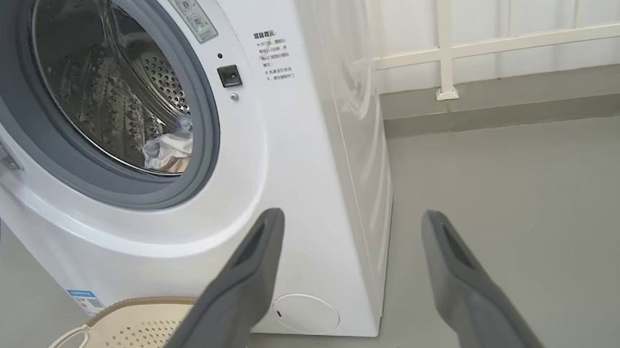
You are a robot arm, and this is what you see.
Checking: how far is point (294, 295) from my camera right now?

I'd estimate 51.4cm.

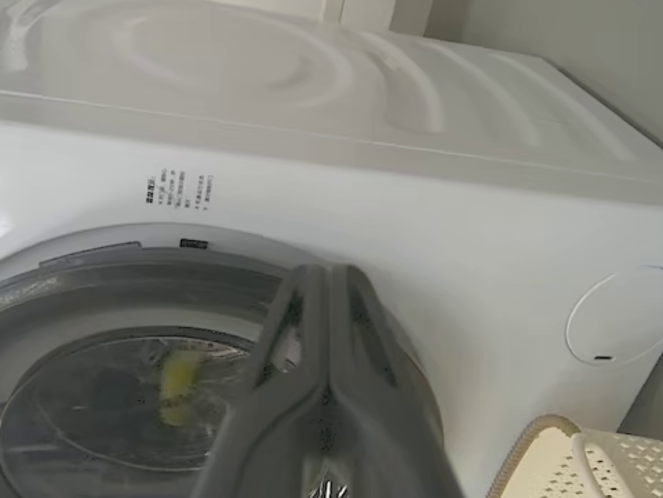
Checking: how far is point (21, 61) from my camera right now?

I'd estimate 49.8cm.

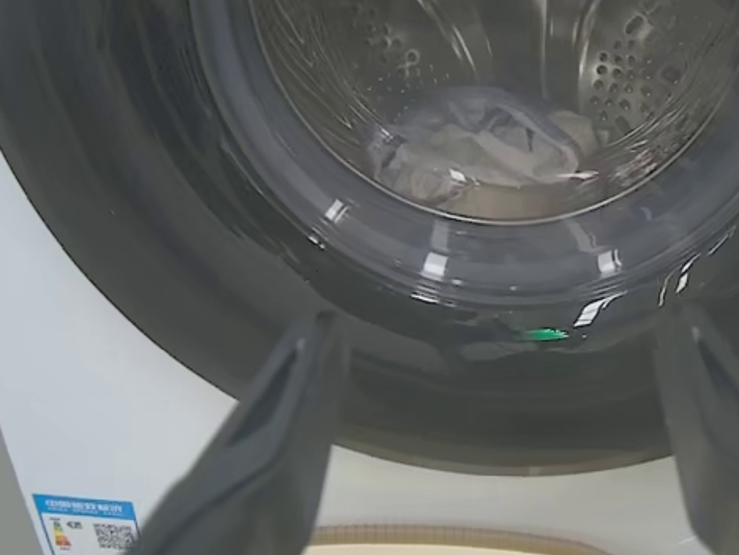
Checking: how far is point (193, 403) from my camera right now?

I'd estimate 48.0cm.

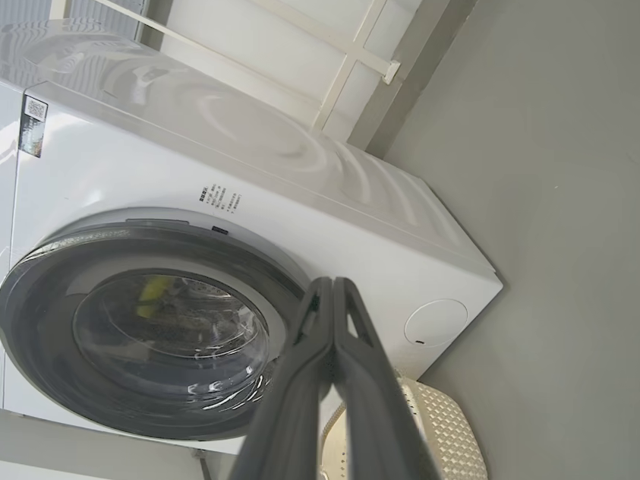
Checking: how far is point (282, 170) from my camera right now?

I'd estimate 50.5cm.

